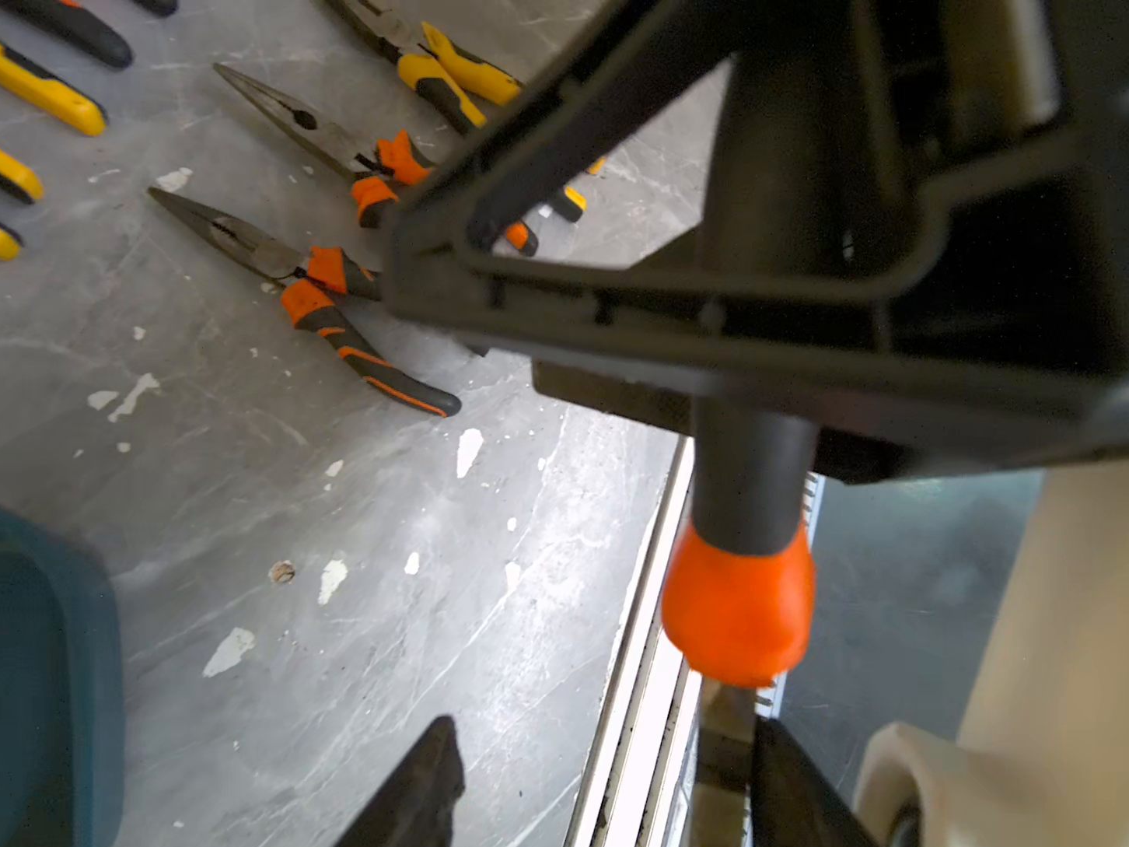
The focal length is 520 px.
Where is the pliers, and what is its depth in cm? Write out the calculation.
Pixel: (322, 270)
Opposite edges: (290, 317), (341, 250)
Span in the image = sqrt((341 - 290)^2 + (317 - 250)^2) = 84 px
Physical span: about 4.0 cm
Distance from the camera = focal length * physical span / span in the image = 520 * 4.0 / 84 = 24.8 cm
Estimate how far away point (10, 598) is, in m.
0.20
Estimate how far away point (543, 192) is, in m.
0.09
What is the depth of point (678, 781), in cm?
32.3
